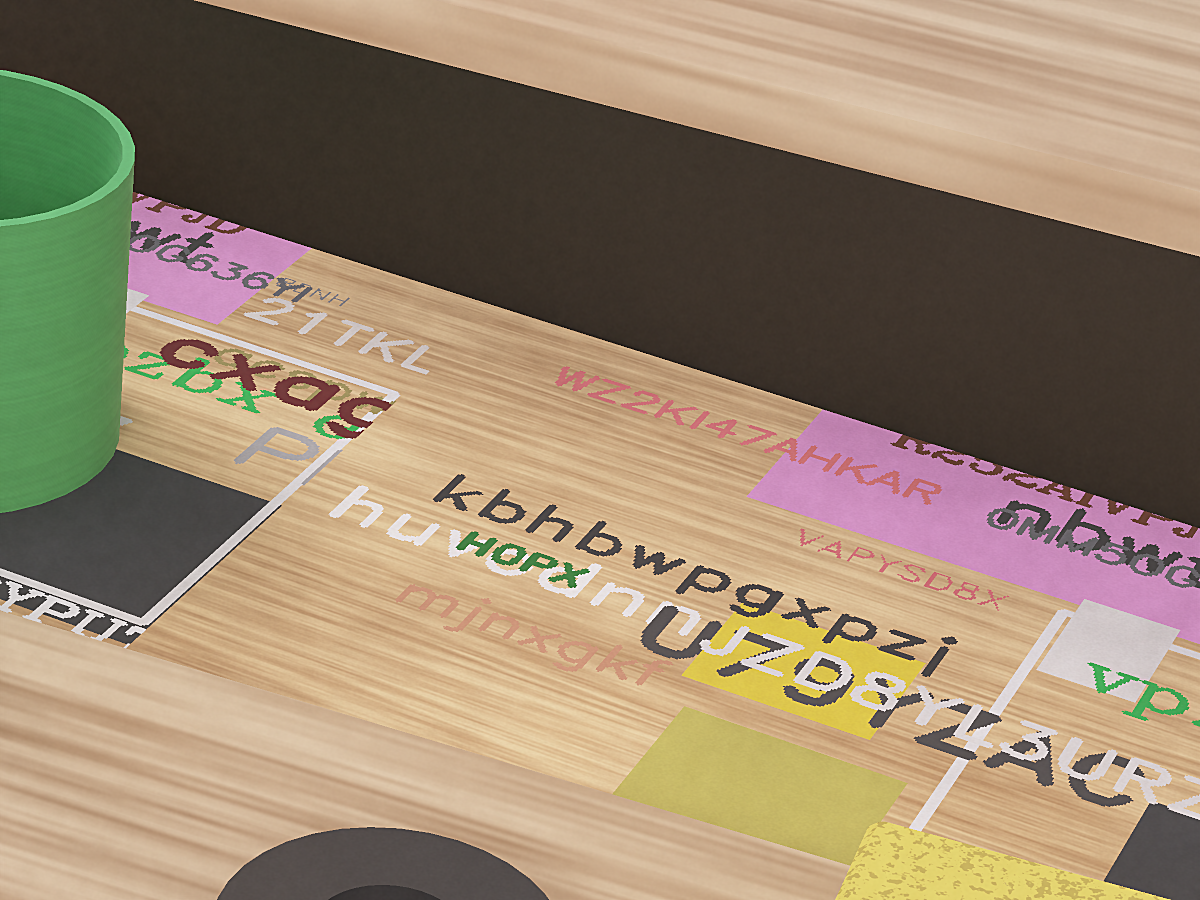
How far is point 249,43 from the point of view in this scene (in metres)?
1.064

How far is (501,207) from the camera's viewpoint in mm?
1053

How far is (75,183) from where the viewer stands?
3.214 feet

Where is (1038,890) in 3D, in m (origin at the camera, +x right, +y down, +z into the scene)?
(0.089, 0.090, 0.784)

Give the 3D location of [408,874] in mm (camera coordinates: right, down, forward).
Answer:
(-39, 87, 790)

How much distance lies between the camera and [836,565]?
0.969 metres

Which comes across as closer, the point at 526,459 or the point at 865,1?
the point at 865,1

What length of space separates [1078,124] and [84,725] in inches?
13.91

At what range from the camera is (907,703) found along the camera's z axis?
0.918m

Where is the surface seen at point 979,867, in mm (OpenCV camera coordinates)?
(78, 85, 788)

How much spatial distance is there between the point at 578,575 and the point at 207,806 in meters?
0.149

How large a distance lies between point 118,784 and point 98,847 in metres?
0.023

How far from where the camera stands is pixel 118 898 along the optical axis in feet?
2.636

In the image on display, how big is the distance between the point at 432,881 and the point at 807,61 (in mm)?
260

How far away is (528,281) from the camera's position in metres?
1.059

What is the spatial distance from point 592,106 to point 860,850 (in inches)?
11.75

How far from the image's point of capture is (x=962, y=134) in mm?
569

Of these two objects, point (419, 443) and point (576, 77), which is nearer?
point (576, 77)

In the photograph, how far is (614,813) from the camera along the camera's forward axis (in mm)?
849

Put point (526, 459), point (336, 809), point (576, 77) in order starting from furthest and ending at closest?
point (526, 459), point (336, 809), point (576, 77)

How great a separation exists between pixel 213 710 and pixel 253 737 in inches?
0.52

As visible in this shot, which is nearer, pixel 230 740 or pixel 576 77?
pixel 576 77

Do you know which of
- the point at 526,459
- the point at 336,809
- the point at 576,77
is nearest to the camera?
the point at 576,77
